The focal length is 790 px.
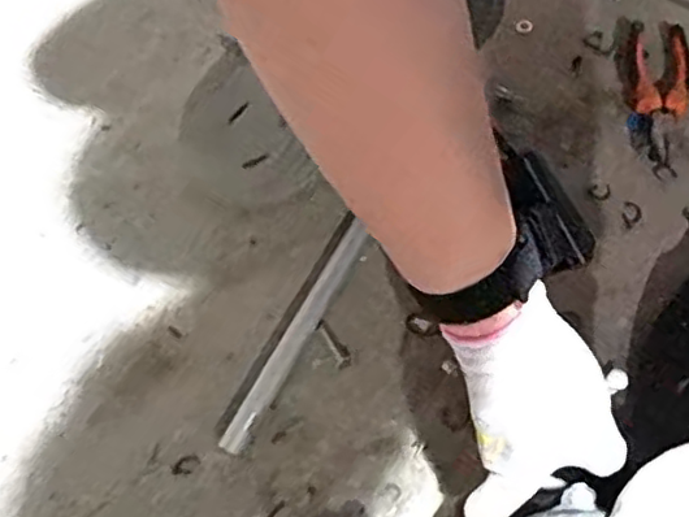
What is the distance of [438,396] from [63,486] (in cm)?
27.0

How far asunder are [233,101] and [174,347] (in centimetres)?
19.9

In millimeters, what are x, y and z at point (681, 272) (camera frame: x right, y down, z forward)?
(259, 10, 576)

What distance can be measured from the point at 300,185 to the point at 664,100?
12.49 inches

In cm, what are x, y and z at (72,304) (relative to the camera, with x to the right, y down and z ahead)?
(-20.9, 3.7, 65.1)

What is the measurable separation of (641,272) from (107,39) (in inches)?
20.94

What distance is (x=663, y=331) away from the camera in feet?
1.806

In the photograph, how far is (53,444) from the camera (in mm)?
593

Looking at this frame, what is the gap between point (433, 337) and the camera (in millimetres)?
586

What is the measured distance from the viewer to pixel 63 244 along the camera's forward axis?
2.228 feet

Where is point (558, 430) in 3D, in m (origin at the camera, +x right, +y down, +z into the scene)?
(0.115, 0.093, 0.407)

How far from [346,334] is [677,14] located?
0.440m

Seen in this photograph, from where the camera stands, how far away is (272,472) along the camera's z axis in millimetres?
559

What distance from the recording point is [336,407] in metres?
0.576

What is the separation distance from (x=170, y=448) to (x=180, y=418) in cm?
2.2

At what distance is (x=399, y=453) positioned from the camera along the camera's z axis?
550 mm

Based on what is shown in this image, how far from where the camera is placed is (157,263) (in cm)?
66.0

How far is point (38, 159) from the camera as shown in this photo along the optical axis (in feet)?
2.397
